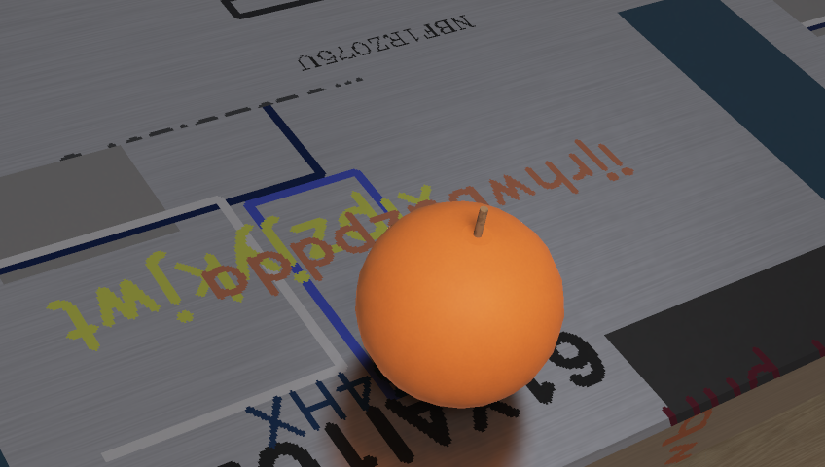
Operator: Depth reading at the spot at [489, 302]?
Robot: 40.4 centimeters.
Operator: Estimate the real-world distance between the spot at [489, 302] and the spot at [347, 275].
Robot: 8.4 centimeters.
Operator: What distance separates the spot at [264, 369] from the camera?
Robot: 44.1 centimeters.
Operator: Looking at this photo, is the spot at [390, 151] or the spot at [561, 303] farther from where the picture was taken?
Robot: The spot at [390, 151].
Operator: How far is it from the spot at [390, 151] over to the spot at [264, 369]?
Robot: 11.6 centimeters.
